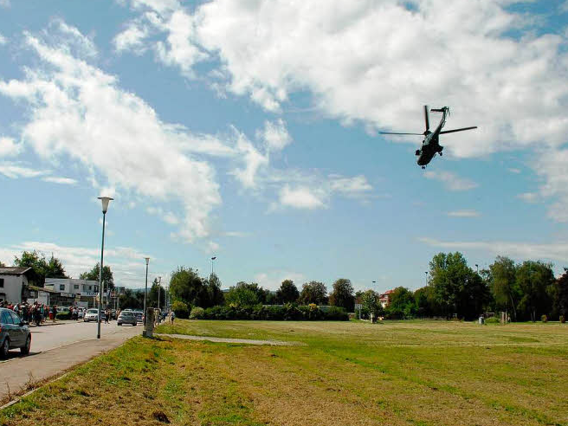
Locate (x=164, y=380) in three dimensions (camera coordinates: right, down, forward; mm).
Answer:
(-3448, 4834, 15724)

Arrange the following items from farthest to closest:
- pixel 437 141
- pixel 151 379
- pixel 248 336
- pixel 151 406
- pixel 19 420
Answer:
pixel 248 336
pixel 437 141
pixel 151 379
pixel 151 406
pixel 19 420

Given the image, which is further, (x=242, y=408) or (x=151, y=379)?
(x=151, y=379)

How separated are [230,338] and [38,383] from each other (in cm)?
2457

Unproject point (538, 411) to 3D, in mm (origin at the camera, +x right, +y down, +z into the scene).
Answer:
(6040, 4712, 12836)

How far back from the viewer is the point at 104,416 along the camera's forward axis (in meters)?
9.45

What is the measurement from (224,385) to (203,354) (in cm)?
850

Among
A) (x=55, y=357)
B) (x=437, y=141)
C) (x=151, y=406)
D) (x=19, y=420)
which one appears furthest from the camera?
(x=437, y=141)

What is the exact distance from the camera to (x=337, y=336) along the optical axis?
4412 cm

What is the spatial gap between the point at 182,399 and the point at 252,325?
54.0m

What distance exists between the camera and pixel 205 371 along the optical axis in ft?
60.0

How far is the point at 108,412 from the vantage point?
388 inches

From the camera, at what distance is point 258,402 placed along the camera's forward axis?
13493mm

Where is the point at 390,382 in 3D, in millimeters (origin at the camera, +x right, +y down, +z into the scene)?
(3330, 5276, 16929)

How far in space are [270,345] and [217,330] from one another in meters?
17.8

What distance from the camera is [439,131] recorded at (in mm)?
28923

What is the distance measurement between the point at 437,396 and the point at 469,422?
2917 mm

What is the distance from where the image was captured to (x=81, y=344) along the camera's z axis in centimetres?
2467

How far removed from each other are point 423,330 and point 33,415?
185 ft

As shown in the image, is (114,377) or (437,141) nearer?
(114,377)

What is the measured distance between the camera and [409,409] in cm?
1280

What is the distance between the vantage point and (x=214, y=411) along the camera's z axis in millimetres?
11970

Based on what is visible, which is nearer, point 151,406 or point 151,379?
point 151,406
